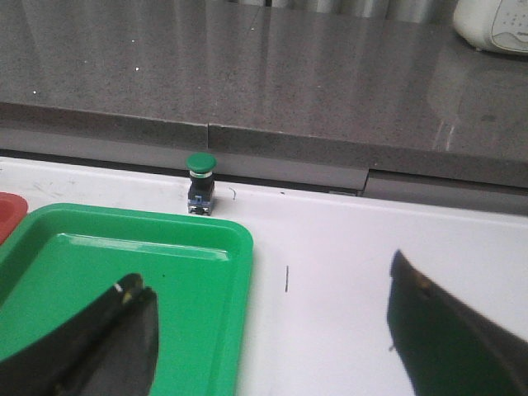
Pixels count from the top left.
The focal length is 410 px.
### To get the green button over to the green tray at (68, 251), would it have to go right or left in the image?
Left

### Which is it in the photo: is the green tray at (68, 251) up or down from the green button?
Down

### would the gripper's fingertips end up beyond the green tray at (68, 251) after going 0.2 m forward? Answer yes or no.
No

